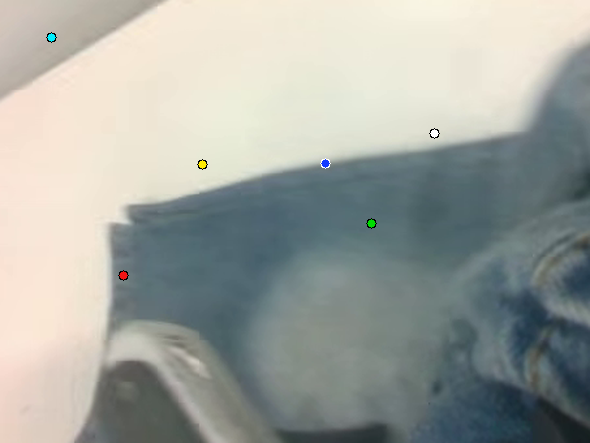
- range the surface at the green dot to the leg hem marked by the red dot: 7.6 inches
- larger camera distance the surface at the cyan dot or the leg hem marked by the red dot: the surface at the cyan dot
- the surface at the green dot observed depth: 14.6 inches
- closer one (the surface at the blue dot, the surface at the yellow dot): the surface at the blue dot
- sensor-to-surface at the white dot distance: 14.3 inches
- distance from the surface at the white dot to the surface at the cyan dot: 16.0 inches
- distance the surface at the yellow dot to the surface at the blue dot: 3.9 inches
